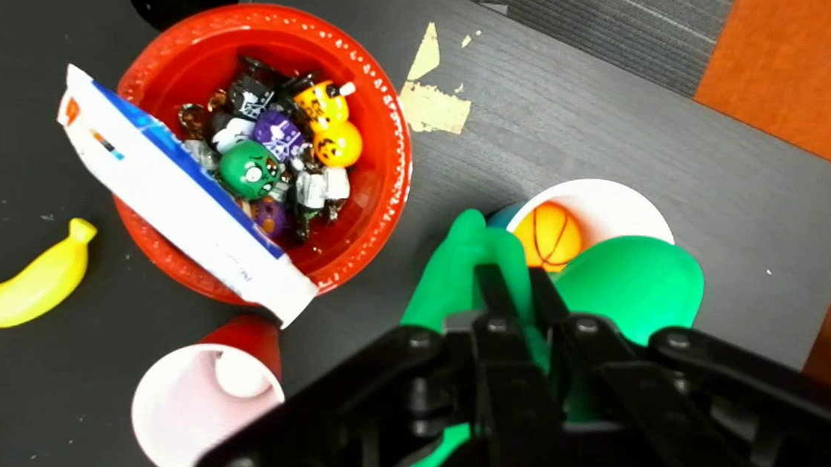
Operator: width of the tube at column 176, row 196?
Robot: 4.3 cm.
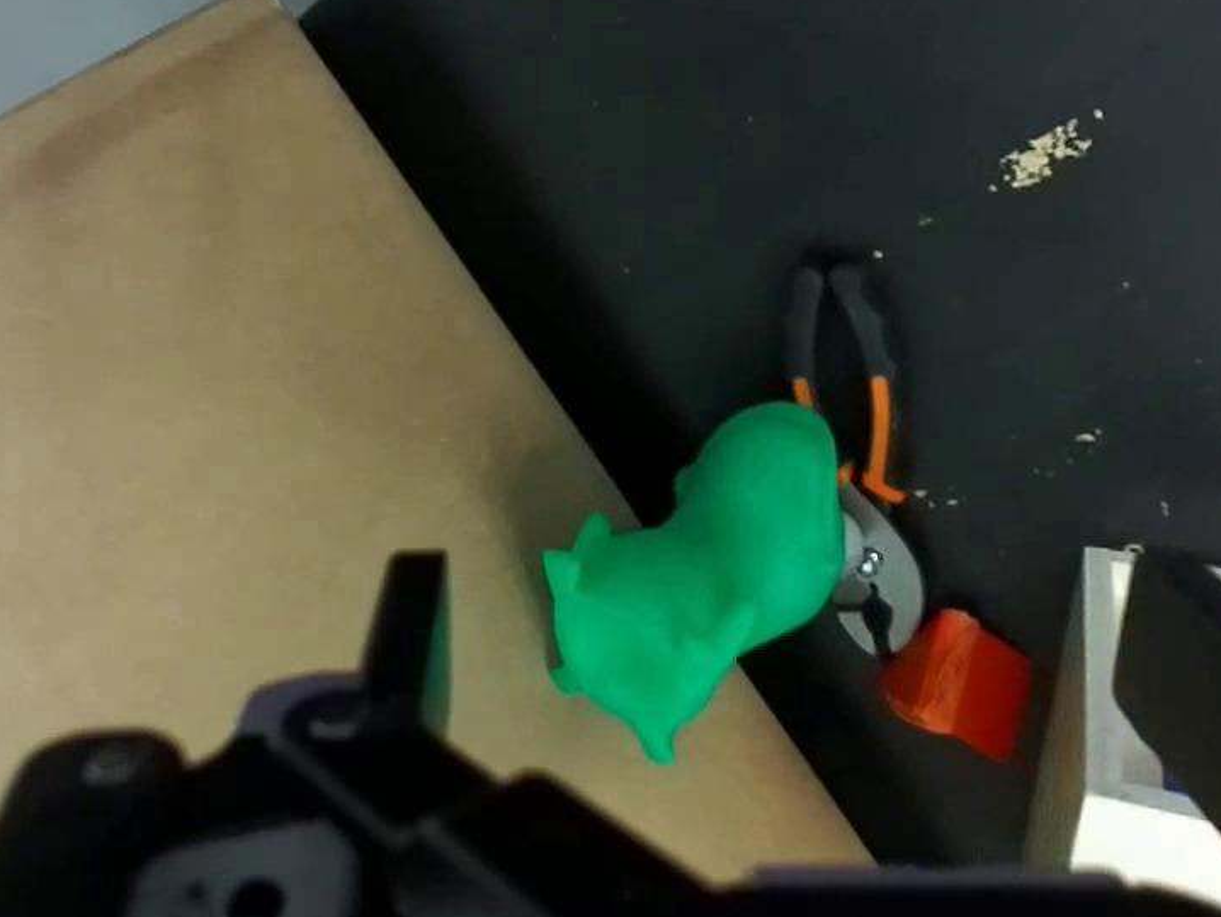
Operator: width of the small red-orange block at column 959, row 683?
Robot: 5.7 cm.
